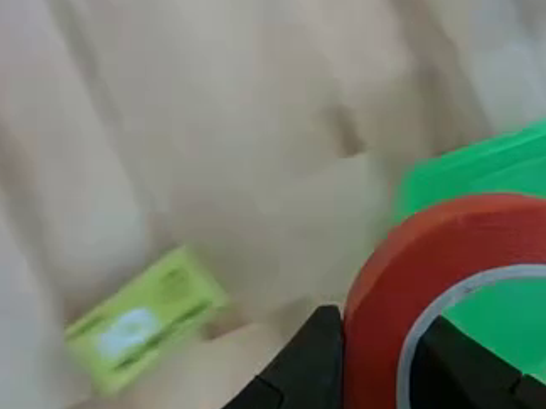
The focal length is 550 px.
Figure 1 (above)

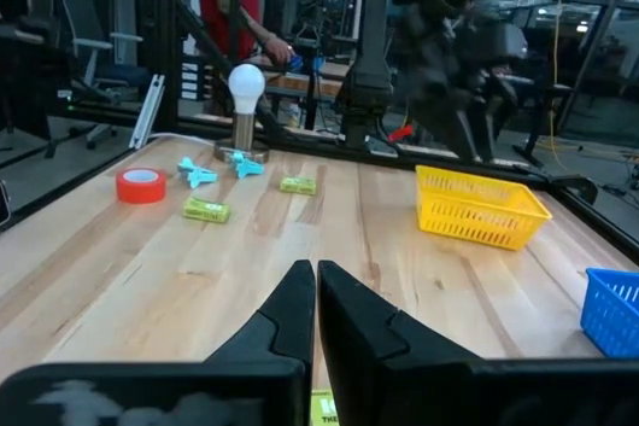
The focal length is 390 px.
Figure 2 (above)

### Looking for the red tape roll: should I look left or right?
left

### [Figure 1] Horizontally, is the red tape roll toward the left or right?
right

